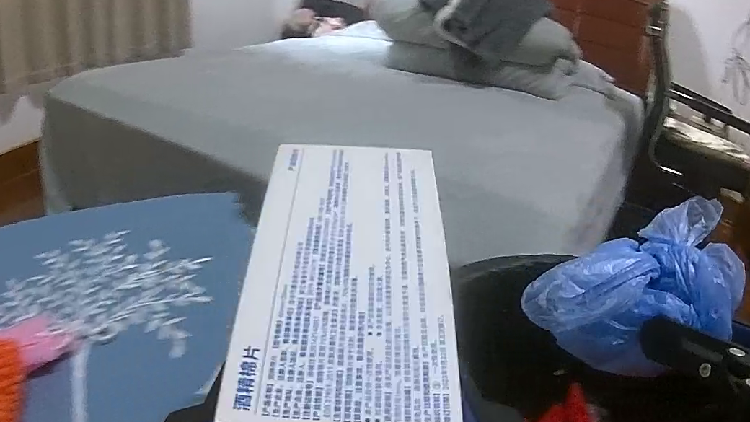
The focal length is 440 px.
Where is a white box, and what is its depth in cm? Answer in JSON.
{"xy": [350, 296], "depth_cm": 11.0}
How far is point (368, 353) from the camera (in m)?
0.100
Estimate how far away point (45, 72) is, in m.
1.561
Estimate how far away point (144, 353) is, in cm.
26.6
